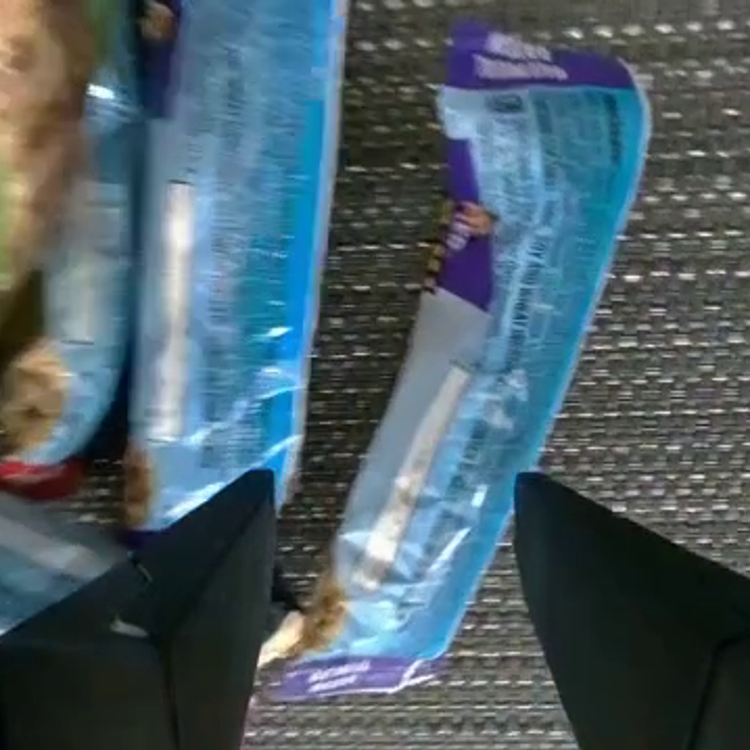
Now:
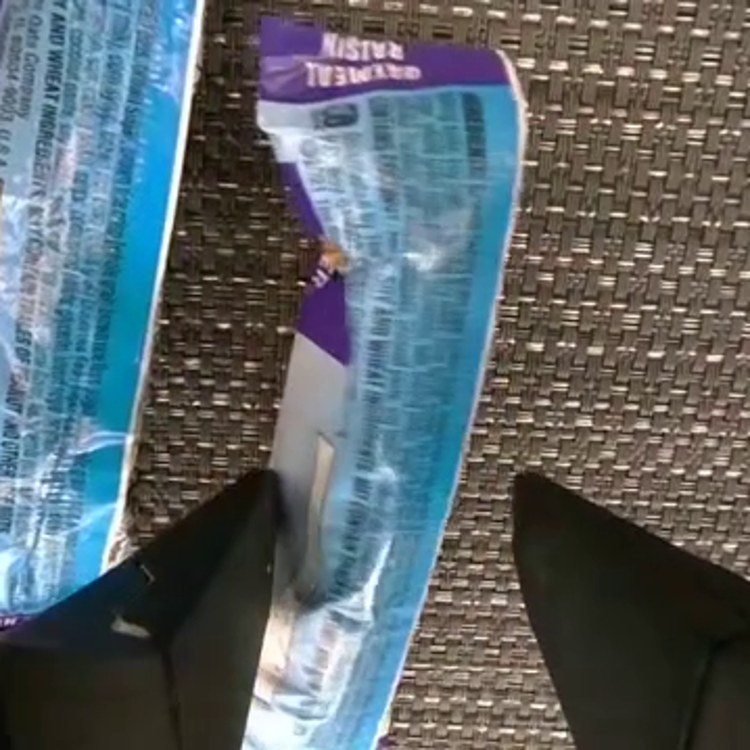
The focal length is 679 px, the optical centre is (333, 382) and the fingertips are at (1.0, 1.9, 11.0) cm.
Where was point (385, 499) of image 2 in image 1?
[508, 418]
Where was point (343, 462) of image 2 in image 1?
[476, 388]
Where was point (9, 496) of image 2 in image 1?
[211, 437]
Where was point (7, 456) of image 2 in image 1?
[210, 404]
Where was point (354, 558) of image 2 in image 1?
[472, 465]
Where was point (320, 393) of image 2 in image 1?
[456, 329]
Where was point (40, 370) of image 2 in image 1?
[234, 332]
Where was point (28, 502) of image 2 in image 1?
[226, 441]
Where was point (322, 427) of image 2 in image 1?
[462, 359]
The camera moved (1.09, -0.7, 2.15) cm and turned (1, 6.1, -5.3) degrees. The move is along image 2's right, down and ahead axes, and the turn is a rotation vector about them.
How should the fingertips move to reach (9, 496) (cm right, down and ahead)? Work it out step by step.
In image 1: (211, 437)
Lens distortion: small
With the camera's turn undone = (211, 437) rotated by (-1, -6.1, 5.3) degrees = (129, 435)
Disparity in x = 129 - 9 = 120 px
Pixels from centre = 129 - 333 = -204 px
Depth = (focal length * move right - pixels from centre * move ahead) / disparity = (679 * 1.09 - (-204) * 2.15) / 120 = (740.11 - (-438.6)) / 120 = 1178.71 / 120 = 9.8 cm
Right of the camera = (x - centre x) * depth / focal length = (9 - 333) * 9.8 / 679 = -4.7 cm
Down from the camera = (y - centre y) * depth / focal length = (496 - 382) * 9.8 / 679 = 1.6 cm
From the fingertips = (right, down, depth) - fingertips = (-4.7, 1.6, 9.8) - (1.0, 1.9, 11.0) = (-5.7, -0.3, -1.2) cm
Would closing now pinch that exact spot? no
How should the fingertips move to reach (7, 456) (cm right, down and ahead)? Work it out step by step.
In image 1: (210, 404)
Lens distortion: small
With the camera's turn undone = (210, 404) rotated by (-1, -6.1, 5.3) degrees = (131, 401)
Disparity in x = 131 - 7 = 124 px
Pixels from centre = 131 - 333 = -202 px
Depth = (focal length * move right - pixels from centre * move ahead) / disparity = (679 * 1.09 - (-202) * 2.15) / 124 = (740.11 - (-434.3)) / 124 = 1174.41 / 124 = 9.5 cm
Right of the camera = (x - centre x) * depth / focal length = (7 - 333) * 9.5 / 679 = -4.6 cm
Down from the camera = (y - centre y) * depth / focal length = (456 - 382) * 9.5 / 679 = 1.0 cm
From the fingertips = (right, down, depth) - fingertips = (-4.6, 1.0, 9.5) - (1.0, 1.9, 11.0) = (-5.6, -0.9, -1.5) cm
Would closing now pinch that exact spot? no
